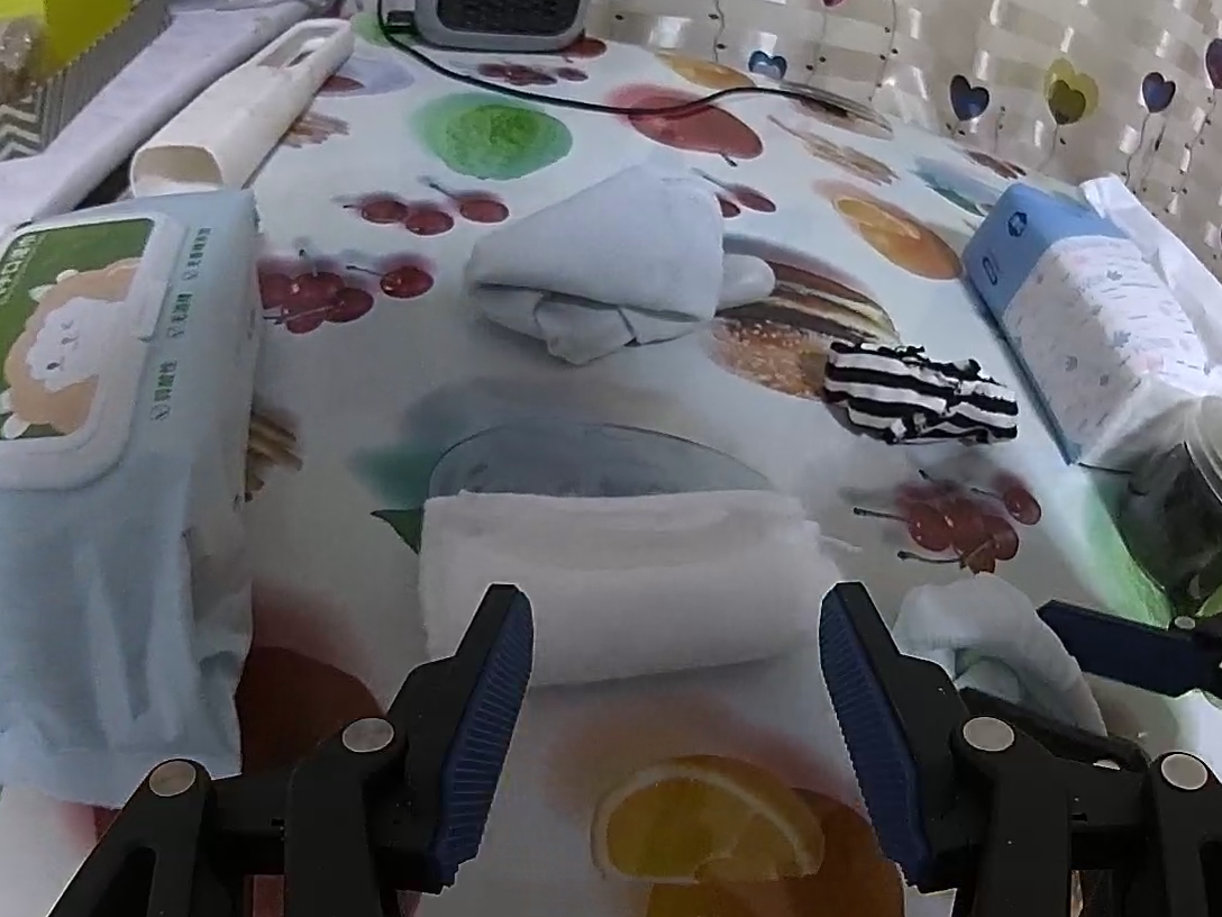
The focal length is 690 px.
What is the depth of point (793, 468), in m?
0.220
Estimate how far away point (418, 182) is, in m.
0.277
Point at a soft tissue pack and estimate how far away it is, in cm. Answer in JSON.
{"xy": [1101, 334], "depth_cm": 24.5}
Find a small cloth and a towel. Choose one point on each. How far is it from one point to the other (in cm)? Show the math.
Small cloth: pixel (895, 395), depth ≈ 22.1 cm
Towel: pixel (627, 263), depth ≈ 21.1 cm
Difference in the image plane ≈ 9.6 cm
Depth difference = 22.1 − 21.1 = 1.0 cm
Straight-line distance = √(difference in the image plane² + depth difference²) = √(9.6² + 1.0²) = 9.7 cm
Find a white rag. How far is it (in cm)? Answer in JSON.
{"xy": [976, 628], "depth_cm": 16.0}
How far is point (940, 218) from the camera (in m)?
0.393
